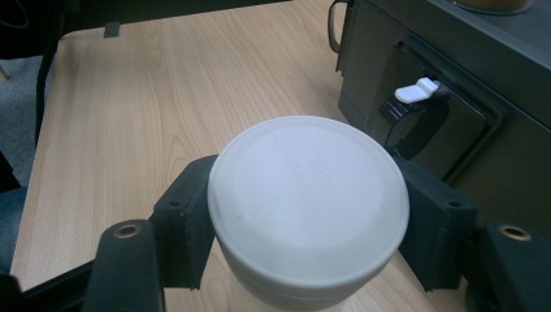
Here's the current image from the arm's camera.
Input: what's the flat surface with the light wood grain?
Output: It's a tabletop.
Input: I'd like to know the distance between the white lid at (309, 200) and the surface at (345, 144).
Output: About 2.4 cm.
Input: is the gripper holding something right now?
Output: Yes, it has a round white object between its fingers.
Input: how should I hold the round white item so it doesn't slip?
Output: Grip both sides evenly, keep it level.
